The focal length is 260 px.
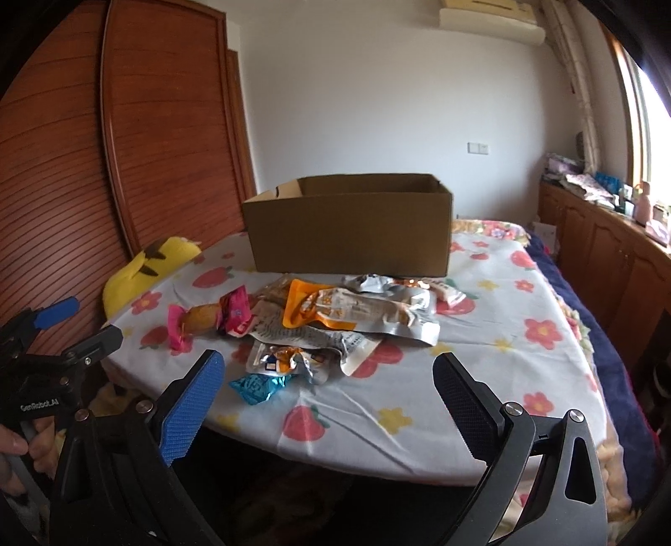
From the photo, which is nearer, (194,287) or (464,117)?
(194,287)

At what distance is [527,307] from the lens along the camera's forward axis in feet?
0.848

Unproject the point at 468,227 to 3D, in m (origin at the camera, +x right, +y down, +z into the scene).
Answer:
(0.700, -0.258, 1.152)

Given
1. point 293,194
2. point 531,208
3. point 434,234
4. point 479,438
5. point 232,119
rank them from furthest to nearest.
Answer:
point 531,208 → point 232,119 → point 293,194 → point 434,234 → point 479,438

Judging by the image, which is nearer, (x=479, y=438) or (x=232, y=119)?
(x=479, y=438)

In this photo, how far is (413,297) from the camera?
0.266 m

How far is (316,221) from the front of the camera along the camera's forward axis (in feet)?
1.153

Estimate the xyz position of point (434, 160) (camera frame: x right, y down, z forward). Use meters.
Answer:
(0.810, -0.909, 1.730)

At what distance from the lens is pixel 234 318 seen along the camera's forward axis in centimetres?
27.2

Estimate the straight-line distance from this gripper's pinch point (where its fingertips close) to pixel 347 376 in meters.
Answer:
0.103

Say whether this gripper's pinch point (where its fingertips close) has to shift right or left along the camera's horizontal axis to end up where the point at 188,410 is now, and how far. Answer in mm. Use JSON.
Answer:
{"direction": "left", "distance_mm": 50}

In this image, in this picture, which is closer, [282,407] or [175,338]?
[282,407]

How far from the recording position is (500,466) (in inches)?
1.56

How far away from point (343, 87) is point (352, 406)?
2.144 metres

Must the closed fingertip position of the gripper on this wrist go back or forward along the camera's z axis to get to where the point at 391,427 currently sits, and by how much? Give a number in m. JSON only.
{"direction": "forward", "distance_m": 0.038}

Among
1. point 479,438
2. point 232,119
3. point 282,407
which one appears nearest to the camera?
point 479,438

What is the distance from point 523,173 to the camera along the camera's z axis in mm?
1504

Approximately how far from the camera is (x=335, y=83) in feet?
5.305

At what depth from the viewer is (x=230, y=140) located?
3.575ft

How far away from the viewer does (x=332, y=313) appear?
0.260 m

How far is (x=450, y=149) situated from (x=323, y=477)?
2075 mm

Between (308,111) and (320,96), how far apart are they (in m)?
0.172

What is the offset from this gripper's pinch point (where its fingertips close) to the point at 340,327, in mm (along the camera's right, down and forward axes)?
(10, 12, 126)

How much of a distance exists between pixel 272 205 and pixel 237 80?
223.9 cm

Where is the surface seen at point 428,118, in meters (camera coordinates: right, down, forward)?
(0.750, -1.199, 1.573)

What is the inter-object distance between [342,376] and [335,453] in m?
0.076

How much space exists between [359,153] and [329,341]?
1.967m
